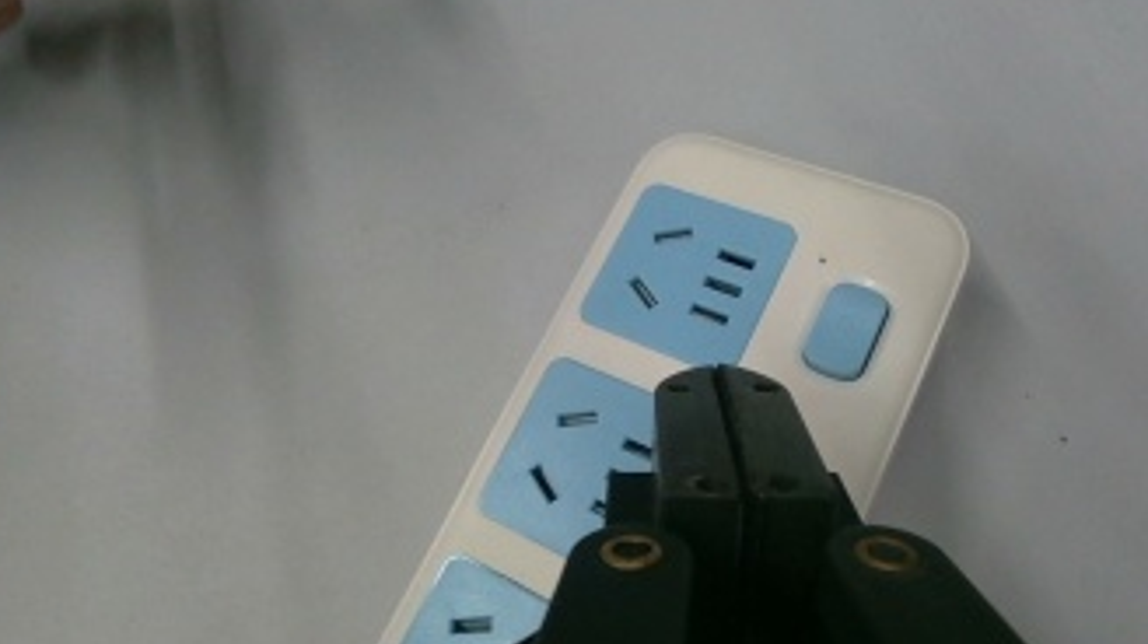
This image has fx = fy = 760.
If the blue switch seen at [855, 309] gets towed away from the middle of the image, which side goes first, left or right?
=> right
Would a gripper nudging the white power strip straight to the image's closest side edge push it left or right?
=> right
